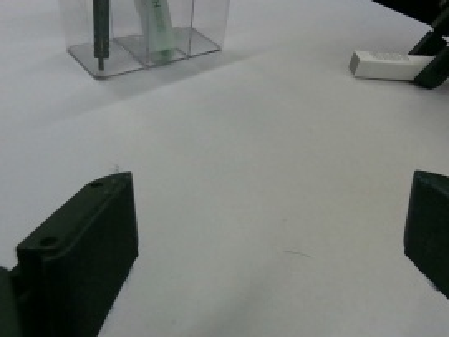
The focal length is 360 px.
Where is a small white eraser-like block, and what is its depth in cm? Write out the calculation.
Pixel: (373, 65)
Edges: (350, 63), (421, 68)
Apparent size = √((421 - 350)² + (68 - 63)²) = 71 px
Actual size ≈ 7.1 cm
Distance from the camera = focal length × actual size / apparent size = 360 × 7.1 / 71 = 36.0 cm
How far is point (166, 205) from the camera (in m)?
0.195
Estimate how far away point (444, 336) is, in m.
0.167
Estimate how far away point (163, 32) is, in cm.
28.3
